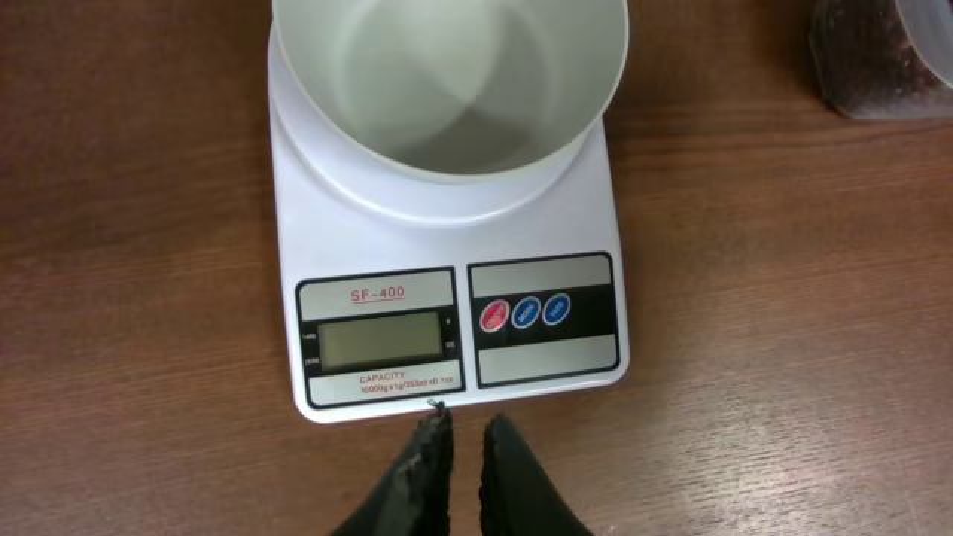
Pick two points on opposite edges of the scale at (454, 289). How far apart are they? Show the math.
True span ~ 15.1 cm
Edges: (278, 229), (612, 200)
Span in the image = sqrt((612 - 278)**2 + (229 - 200)**2) = 335 px
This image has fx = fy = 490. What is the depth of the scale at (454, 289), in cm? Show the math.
Distance from the camera = focal length * true span / span in the image = 490 * 15.1 / 335 = 22.1 cm
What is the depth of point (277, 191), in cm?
20.7
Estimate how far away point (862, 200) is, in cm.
27.4
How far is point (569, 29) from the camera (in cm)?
19.2
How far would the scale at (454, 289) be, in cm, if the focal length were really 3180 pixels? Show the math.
Distance from the camera = focal length * true span / span in the image = 3180 * 15.1 / 335 = 143.3 cm
